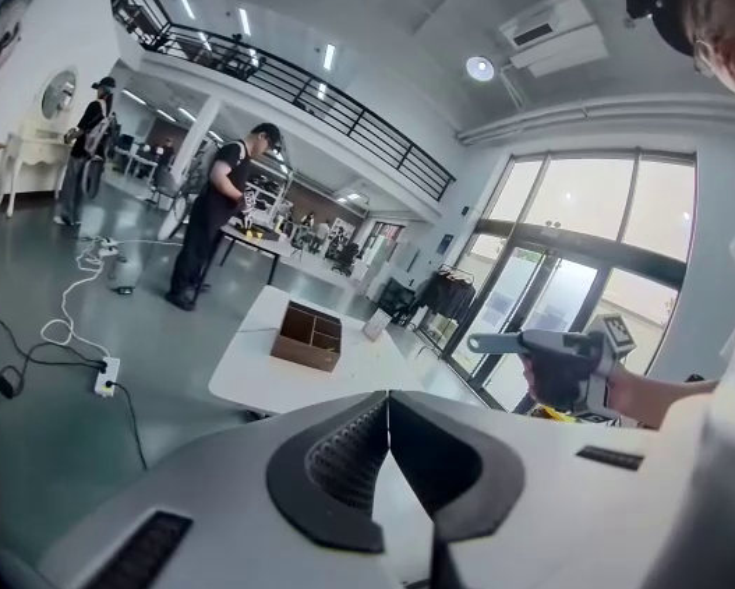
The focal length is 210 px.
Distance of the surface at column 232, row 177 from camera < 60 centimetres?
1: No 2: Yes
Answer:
1: No
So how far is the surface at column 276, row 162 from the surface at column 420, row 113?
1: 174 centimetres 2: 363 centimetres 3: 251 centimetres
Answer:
2: 363 centimetres
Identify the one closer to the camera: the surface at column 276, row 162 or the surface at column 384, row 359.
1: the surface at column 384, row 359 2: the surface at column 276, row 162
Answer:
1: the surface at column 384, row 359
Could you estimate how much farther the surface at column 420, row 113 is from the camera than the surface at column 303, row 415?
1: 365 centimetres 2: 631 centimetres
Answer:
1: 365 centimetres
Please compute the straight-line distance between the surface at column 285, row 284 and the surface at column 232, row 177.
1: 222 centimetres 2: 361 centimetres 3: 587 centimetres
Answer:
1: 222 centimetres
